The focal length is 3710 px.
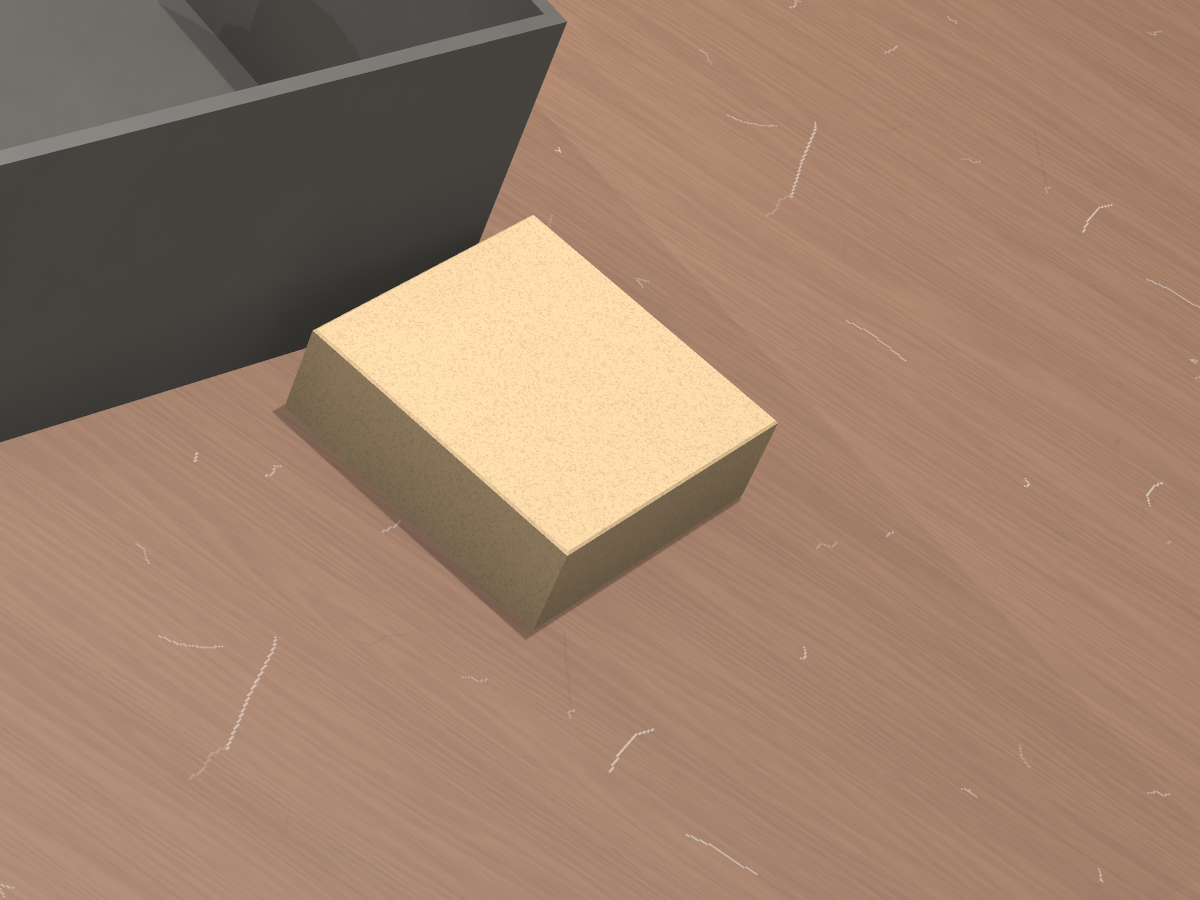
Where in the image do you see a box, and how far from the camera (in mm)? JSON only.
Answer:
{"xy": [529, 418], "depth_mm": 1125}

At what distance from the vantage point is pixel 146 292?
1.089m

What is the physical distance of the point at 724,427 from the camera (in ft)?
3.774

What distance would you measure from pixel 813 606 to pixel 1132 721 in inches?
4.25

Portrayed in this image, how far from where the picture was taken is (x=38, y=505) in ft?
3.557

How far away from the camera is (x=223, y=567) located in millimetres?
1090

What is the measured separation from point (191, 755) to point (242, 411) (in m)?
0.142

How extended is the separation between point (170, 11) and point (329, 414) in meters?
0.198

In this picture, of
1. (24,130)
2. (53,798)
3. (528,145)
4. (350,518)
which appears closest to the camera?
(53,798)

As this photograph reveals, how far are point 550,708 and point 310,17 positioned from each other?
263mm

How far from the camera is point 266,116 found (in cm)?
106.2

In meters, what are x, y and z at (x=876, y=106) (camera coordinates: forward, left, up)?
(1.356, -0.101, 0.126)

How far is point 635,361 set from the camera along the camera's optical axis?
3.802 feet

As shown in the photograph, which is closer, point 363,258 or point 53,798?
point 53,798

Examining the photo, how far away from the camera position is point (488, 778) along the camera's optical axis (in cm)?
106.5

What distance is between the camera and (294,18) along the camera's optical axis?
122.2 centimetres

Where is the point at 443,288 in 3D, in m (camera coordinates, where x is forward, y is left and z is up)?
(1.154, 0.049, 0.050)

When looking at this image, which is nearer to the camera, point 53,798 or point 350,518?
point 53,798
